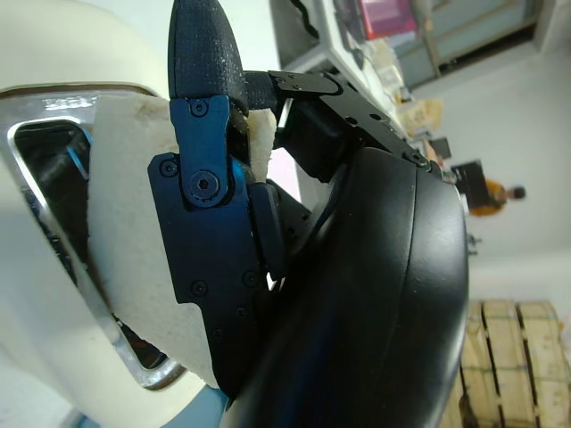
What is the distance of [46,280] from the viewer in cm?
10.9

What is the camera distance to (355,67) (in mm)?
1209

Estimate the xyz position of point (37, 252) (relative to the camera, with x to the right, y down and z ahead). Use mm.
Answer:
(-98, 18, 108)

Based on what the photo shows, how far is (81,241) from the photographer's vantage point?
125 mm

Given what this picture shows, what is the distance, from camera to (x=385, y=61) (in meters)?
1.502

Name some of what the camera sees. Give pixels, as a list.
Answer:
- bread [125, 231]

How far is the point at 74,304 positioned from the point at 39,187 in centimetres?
5.5

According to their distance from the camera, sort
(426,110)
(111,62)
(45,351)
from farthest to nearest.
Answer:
(426,110), (111,62), (45,351)

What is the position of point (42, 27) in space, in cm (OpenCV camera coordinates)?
(-11.5, -9.0, 12.7)

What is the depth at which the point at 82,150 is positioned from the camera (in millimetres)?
147

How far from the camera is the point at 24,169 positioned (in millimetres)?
116

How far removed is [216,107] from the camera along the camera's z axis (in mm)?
67

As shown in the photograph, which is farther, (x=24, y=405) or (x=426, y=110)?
(x=426, y=110)

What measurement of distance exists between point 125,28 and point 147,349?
18.9 cm

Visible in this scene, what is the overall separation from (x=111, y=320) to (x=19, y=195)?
6.7 centimetres

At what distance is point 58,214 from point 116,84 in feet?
0.268

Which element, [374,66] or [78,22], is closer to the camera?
[78,22]

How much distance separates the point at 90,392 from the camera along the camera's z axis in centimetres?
11.6
